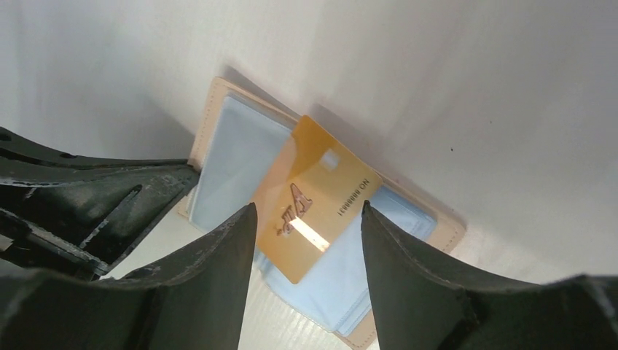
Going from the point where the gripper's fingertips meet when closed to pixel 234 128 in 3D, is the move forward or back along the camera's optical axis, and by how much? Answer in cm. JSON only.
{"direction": "forward", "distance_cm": 4.0}

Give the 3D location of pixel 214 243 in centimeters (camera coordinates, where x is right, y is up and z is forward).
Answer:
(-3.0, -2.1, 9.6)

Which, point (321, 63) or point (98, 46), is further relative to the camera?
point (98, 46)

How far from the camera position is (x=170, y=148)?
0.223 metres

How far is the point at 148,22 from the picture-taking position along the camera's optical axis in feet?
0.659

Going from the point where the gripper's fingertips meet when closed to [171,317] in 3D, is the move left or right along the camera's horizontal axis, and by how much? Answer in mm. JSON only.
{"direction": "left", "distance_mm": 24}

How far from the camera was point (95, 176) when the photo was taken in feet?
0.589

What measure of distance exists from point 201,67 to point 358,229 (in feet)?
0.442

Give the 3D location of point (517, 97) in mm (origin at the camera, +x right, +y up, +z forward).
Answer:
(84, 32, 127)

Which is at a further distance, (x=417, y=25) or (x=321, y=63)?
(x=321, y=63)

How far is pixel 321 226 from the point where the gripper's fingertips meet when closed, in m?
0.023

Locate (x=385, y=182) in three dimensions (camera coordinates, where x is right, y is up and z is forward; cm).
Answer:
(3.8, -0.4, 16.1)

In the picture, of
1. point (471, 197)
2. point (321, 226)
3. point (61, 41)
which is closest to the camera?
point (471, 197)

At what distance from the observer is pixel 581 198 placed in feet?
0.414

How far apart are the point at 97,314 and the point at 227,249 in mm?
54

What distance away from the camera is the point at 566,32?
115 millimetres

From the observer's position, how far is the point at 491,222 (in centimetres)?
14.4

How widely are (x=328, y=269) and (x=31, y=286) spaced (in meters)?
0.156

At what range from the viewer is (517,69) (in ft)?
0.407

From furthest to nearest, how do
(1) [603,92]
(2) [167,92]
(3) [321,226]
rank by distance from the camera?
(2) [167,92] → (3) [321,226] → (1) [603,92]

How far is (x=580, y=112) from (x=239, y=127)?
162 mm

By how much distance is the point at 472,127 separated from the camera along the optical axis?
0.137 metres

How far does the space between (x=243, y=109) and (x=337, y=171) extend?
2.72 inches

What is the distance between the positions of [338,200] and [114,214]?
13.8 centimetres

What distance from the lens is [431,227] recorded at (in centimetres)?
15.4

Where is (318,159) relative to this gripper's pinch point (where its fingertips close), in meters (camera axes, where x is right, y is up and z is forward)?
(0.005, 0.025, 0.011)

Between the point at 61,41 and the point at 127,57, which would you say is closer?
the point at 127,57
